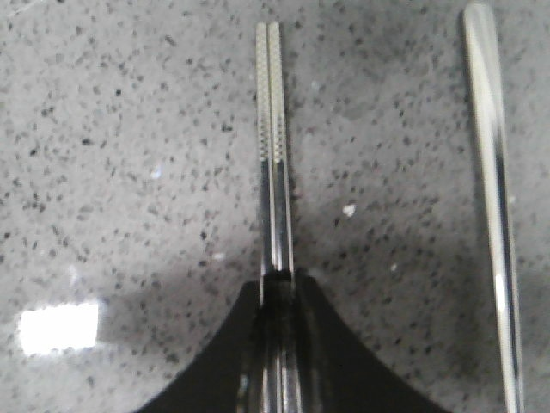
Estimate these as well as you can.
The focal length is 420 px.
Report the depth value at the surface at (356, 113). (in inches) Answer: Estimated at 5.0 in.
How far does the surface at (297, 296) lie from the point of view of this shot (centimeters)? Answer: Somewhere near 10.3 cm.
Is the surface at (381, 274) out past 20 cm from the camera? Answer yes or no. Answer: no
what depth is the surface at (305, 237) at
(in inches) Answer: Close to 5.0 in.
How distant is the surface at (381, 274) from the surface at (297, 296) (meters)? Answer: Just about 0.037 m.
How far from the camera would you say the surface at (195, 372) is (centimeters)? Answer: Depth: 7.3 cm.
